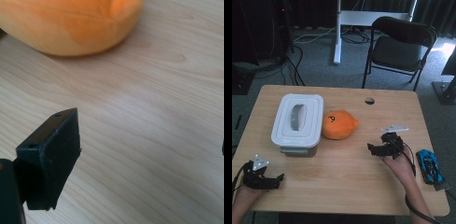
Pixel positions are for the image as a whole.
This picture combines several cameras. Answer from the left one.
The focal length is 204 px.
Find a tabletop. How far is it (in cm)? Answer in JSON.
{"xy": [214, 56], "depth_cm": 21.3}
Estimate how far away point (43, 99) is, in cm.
20.3
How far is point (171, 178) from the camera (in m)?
0.160
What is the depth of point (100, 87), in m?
0.205
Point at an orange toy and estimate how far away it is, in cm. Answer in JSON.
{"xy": [61, 23], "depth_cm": 16.4}
